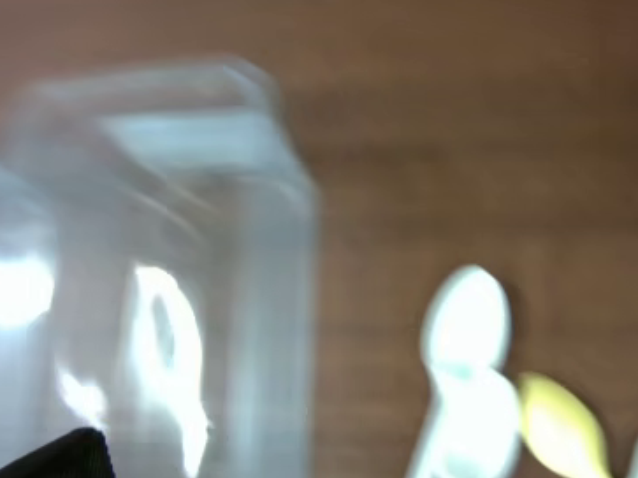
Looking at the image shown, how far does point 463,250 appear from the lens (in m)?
0.31

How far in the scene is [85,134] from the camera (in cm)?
40.2

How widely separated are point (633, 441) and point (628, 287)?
0.250 feet

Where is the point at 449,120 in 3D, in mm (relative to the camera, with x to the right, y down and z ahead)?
(77, -70, 331)

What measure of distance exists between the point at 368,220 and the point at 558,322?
0.387 feet

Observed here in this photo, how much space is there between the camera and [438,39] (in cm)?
34.9

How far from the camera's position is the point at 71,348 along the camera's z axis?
0.36 meters

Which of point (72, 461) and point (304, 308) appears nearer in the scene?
point (72, 461)

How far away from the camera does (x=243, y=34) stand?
0.39 metres

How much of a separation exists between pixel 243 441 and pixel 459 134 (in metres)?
0.21

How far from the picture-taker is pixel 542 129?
31.3cm

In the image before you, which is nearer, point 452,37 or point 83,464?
point 83,464

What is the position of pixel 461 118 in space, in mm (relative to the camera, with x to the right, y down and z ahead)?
(84, -71, 330)

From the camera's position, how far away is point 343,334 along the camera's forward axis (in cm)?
31.2

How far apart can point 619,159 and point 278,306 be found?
0.21m

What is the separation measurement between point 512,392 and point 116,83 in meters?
0.33

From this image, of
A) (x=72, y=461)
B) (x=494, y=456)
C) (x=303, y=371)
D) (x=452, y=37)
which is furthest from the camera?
(x=452, y=37)

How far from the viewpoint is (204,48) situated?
15.69 inches

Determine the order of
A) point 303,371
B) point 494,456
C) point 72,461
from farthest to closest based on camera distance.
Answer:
point 303,371 → point 494,456 → point 72,461

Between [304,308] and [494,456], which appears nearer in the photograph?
[494,456]

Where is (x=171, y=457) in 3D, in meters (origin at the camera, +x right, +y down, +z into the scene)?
(-0.079, 0.119, 0.318)

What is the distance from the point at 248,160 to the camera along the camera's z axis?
1.138ft

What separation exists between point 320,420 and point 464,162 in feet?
0.54
